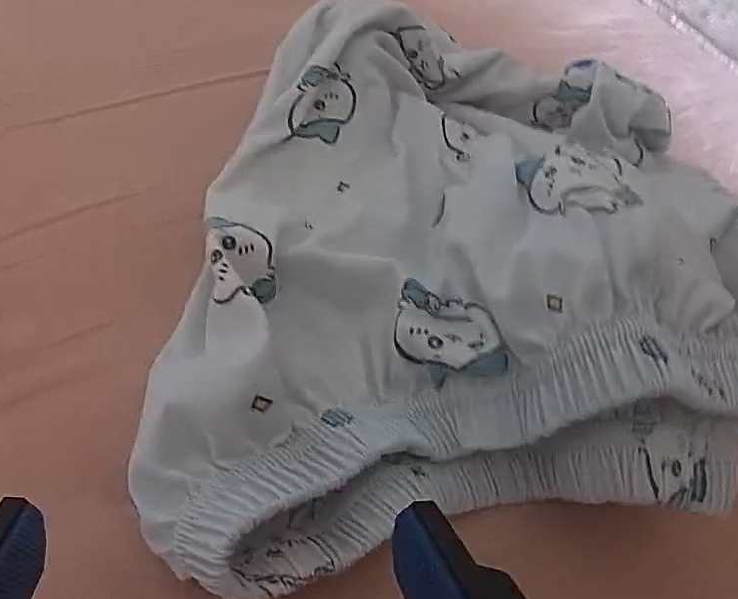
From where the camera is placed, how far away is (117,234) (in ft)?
0.612

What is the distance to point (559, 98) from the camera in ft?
0.795

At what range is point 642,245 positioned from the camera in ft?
0.474

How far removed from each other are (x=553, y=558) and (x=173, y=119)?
0.209m

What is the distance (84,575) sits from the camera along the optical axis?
12.3cm

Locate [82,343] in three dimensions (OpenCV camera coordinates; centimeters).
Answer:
(-8.0, 1.2, 16.0)

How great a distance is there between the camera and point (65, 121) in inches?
8.39

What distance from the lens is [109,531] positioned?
0.432 ft

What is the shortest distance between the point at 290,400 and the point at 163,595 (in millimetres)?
56

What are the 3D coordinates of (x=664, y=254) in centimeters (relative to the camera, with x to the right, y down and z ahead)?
(7.8, -1.3, 14.7)

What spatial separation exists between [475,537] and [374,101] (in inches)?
5.89

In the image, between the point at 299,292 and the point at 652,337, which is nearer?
the point at 652,337

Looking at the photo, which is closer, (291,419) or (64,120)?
(291,419)

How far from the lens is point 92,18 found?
263 millimetres

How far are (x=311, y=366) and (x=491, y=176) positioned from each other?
0.076 metres

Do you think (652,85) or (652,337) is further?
(652,85)

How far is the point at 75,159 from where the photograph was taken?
0.202 m
